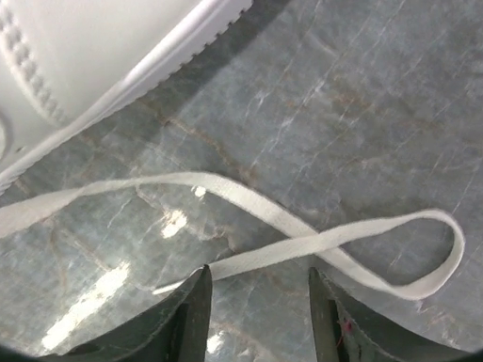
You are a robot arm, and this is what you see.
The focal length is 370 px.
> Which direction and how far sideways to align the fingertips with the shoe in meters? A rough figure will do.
Left by 0.04 m
